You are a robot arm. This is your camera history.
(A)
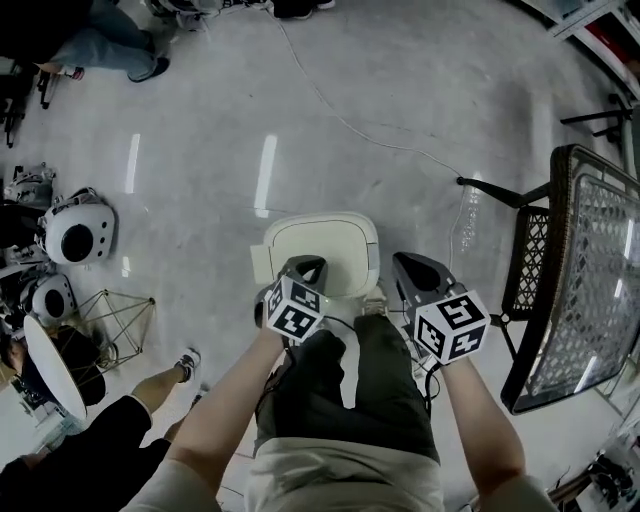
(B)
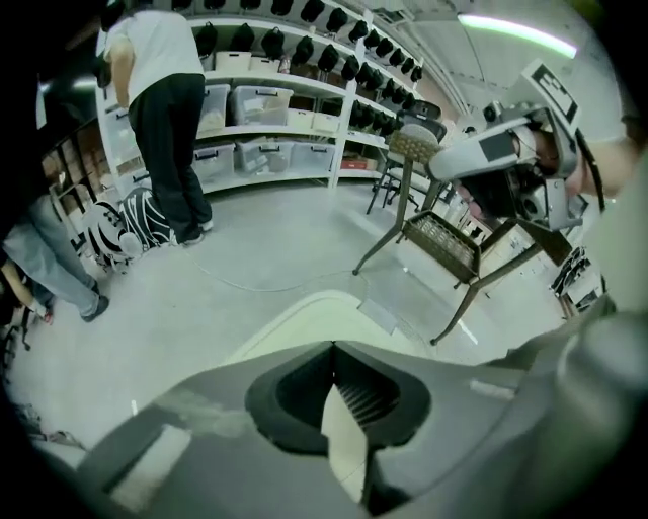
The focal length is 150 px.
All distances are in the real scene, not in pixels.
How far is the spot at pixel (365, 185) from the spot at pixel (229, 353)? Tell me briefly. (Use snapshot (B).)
It's about 2.270 m.
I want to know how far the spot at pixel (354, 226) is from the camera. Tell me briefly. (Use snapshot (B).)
I'd say 1.185 m.
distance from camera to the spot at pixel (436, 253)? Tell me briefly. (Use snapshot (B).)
It's 0.554 m away.
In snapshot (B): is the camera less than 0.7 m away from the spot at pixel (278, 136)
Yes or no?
no
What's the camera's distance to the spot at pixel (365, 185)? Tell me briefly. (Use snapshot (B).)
Roughly 1.975 m from the viewpoint.
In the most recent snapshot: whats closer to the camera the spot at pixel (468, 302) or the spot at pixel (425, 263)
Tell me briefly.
The spot at pixel (468, 302) is closer to the camera.
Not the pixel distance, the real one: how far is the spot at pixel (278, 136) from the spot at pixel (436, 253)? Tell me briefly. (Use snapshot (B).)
About 1.620 m.
